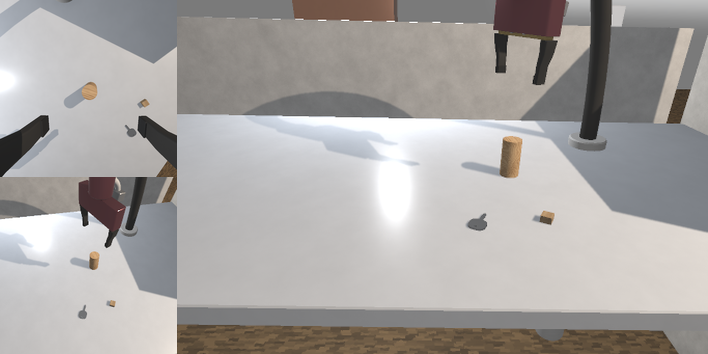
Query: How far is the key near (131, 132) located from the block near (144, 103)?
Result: approx. 11.2 centimeters
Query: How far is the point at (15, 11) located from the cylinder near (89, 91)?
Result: approx. 31.9 centimeters
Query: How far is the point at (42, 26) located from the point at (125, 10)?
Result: approx. 24.6 centimeters
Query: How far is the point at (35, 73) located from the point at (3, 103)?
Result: approx. 15.4 centimeters
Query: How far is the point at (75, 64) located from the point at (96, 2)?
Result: approx. 18.2 centimeters
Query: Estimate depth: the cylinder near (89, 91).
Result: approx. 22.2 centimeters
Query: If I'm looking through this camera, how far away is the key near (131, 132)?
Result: approx. 30.7 centimeters
